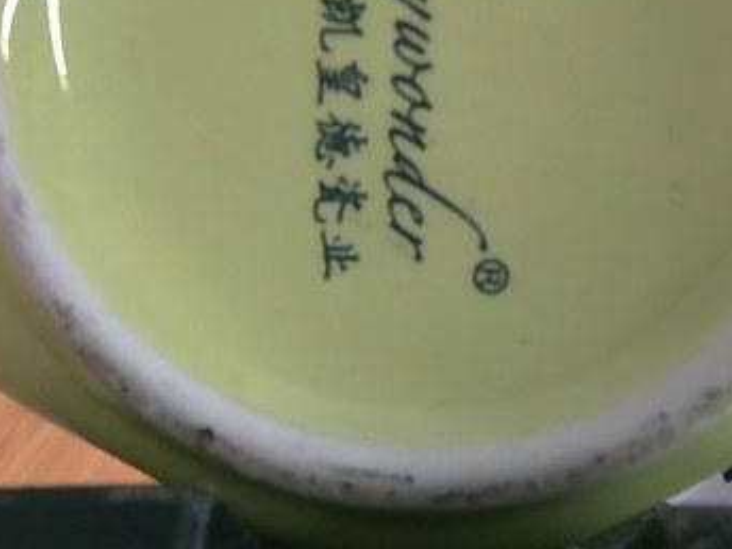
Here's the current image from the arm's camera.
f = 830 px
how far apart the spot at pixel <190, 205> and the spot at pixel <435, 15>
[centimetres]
Roughly 2.6 centimetres.
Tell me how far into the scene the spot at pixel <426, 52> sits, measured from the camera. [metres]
Its depth is about 0.068 metres.
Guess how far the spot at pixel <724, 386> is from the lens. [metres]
0.065 metres.
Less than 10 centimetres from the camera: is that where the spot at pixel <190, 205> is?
yes
